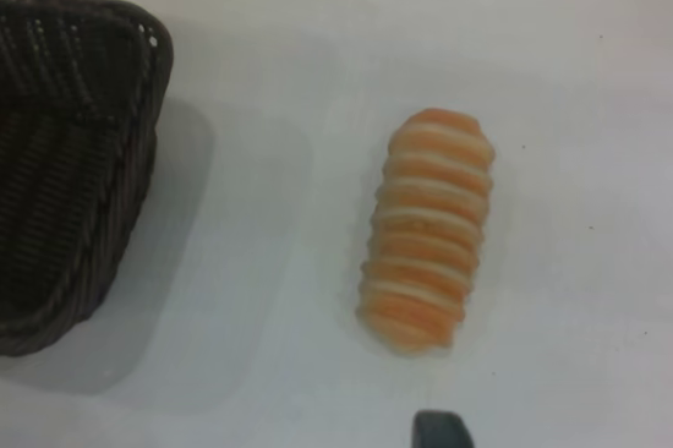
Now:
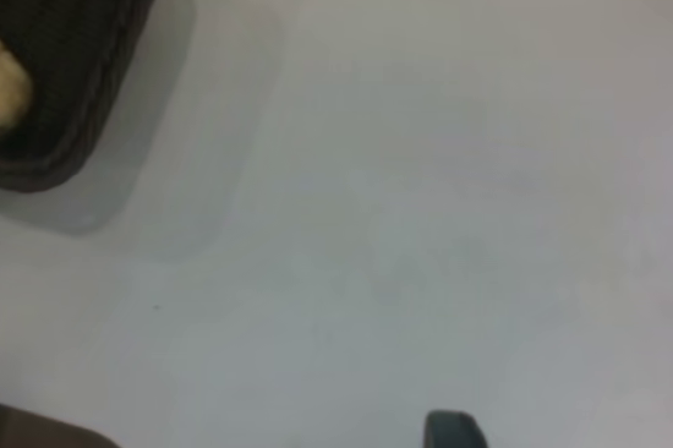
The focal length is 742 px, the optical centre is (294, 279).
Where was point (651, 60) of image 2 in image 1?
out of view
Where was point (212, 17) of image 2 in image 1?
[229, 141]
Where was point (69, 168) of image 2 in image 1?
[64, 323]
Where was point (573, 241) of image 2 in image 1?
out of view
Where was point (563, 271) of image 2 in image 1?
[669, 387]
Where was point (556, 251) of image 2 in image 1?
[656, 363]
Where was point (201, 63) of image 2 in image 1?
[220, 189]
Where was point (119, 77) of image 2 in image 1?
[121, 215]
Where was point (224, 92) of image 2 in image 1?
[247, 217]
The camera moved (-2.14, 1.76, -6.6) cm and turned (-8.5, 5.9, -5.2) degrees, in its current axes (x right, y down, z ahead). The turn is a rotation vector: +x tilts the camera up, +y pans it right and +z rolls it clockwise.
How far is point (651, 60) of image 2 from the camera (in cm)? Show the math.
In image 1: out of view, so can't triangulate
Estimated depth ≈ 53.4 cm
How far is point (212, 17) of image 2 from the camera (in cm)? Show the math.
In image 1: (229, 141)
Lens distortion: small
With the camera's turn undone = (229, 141) rotated by (8.5, -5.9, 5.2) degrees = (165, 11)
Parallax in x = 165 - 212 = -47 px
Pixels from centre = 165 - 294 = -129 px
Depth = (focal length × move right - pixels from centre × move ahead) / parallax = (742 × (-2.14) - (-129) × (-6.6)) / (-47) = (-1587.88 - 851.4) / (-47) = -2439.28 / (-47) = 51.9 cm
